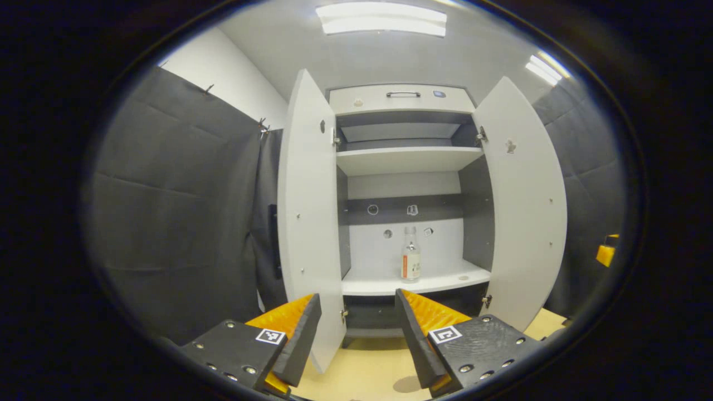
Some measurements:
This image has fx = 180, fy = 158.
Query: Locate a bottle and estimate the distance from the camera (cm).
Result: [411, 262], 22.9 centimeters
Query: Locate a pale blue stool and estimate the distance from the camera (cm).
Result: Not in the image.
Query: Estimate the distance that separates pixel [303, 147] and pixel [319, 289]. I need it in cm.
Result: 14.9 centimeters.
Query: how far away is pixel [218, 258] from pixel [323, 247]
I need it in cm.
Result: 38.6 centimeters.
